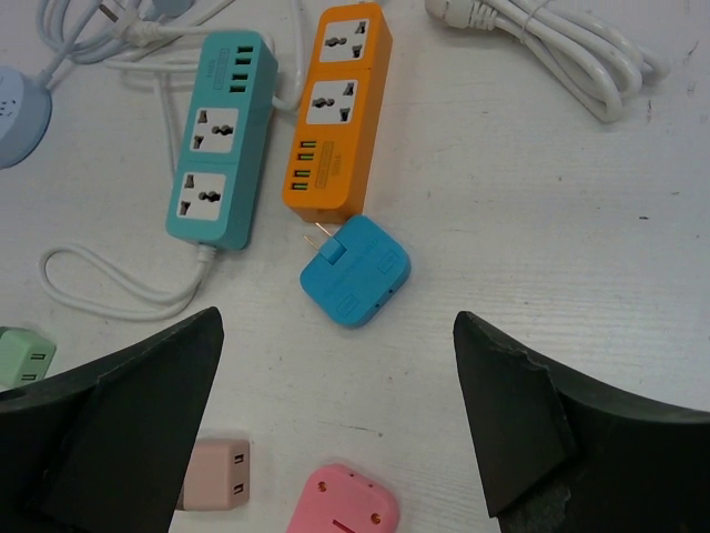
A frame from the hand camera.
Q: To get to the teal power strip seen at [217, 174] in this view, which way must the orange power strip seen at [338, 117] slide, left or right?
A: left
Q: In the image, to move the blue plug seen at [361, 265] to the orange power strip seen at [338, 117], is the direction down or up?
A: up
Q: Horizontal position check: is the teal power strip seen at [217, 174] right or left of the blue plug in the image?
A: left
